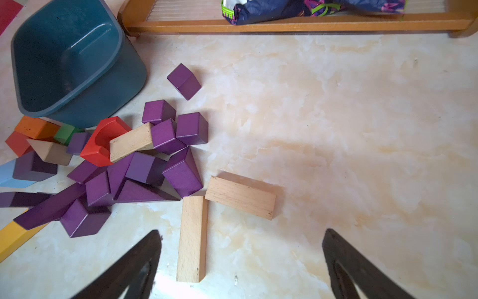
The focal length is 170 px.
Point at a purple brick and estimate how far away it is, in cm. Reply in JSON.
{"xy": [181, 78], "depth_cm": 22.8}
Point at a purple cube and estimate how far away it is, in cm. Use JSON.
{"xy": [160, 111], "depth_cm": 21.7}
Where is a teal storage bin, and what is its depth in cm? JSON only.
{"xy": [80, 69], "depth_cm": 32.6}
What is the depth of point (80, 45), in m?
0.348
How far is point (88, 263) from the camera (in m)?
0.202
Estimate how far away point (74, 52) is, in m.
0.347
